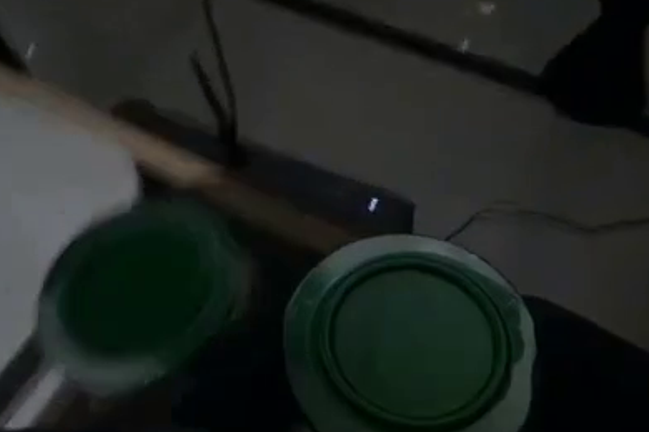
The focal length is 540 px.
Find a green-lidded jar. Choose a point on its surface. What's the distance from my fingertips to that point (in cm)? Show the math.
Where the fingertips would meet: pixel (412, 315), depth ≈ 10.9 cm
Green-lidded jar: pixel (145, 289), depth ≈ 11.8 cm
Ahead = object depth - fingertip depth = 11.8 - 10.9 = 0.9 cm
Right of the fingertips ≈ -5.8 cm
Down from the fingertips ≈ -0.4 cm
Distance = sqrt(ahead^2 + right^2 + down^2) = sqrt(0.9^2 + (-5.8)^2 + (-0.4)^2) = 5.9 cm
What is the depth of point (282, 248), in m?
0.228
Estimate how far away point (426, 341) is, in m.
0.094
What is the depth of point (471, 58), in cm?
156.3
